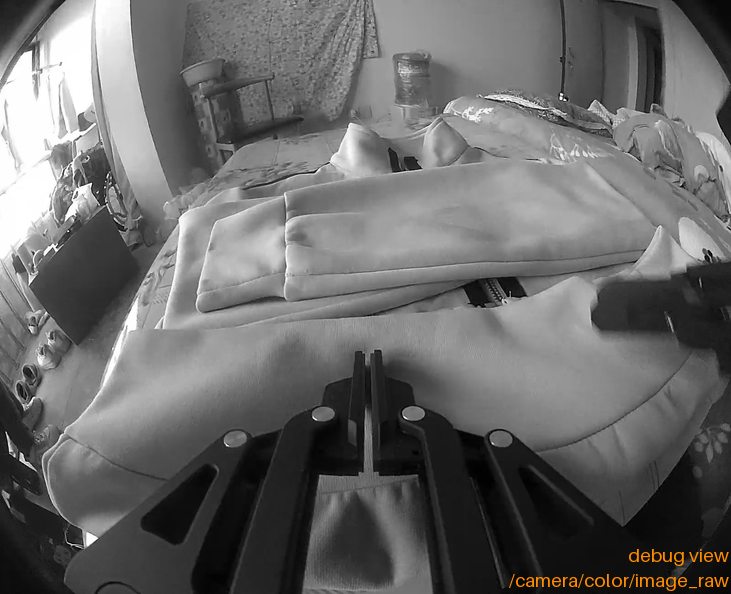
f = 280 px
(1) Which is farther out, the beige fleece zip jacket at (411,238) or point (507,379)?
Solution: The beige fleece zip jacket at (411,238)
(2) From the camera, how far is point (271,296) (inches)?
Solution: About 6.5 inches
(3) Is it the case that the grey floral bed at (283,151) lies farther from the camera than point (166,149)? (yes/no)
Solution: No
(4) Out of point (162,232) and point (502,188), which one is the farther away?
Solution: Point (162,232)
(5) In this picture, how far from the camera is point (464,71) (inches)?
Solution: About 62.6 inches
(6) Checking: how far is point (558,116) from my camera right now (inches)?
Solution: About 20.7 inches
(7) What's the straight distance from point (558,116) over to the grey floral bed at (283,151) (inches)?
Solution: About 28.3 inches
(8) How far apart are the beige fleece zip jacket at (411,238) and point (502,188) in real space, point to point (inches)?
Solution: About 5.7 inches
